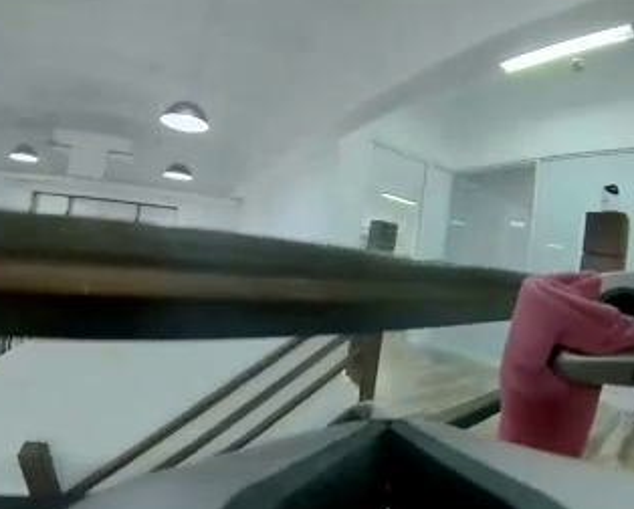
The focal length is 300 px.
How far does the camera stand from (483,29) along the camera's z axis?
110.9 centimetres

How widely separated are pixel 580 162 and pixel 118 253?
3.230 m

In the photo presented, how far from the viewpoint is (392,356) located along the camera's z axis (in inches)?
112.03

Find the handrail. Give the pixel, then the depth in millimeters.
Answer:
[152, 267], 172 millimeters

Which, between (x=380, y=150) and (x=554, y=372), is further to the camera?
(x=380, y=150)

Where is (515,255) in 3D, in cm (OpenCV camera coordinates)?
(199.9, -1.4, 266.9)

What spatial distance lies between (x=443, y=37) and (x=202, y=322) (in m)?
1.808

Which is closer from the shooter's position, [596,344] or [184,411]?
[596,344]

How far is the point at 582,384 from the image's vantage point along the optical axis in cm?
13.2

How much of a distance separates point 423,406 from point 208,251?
2.027m

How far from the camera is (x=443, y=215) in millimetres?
3469

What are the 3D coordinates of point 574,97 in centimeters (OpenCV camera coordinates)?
(235.4, -158.2, 210.4)

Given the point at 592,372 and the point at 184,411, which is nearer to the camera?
the point at 592,372

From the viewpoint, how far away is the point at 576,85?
207.8 cm

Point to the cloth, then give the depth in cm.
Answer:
(534, 354), 14.6 cm

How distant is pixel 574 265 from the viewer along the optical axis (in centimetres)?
208.9

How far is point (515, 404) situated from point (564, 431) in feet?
0.125

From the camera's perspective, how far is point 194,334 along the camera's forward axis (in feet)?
0.621

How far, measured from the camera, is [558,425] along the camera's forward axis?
0.136 metres
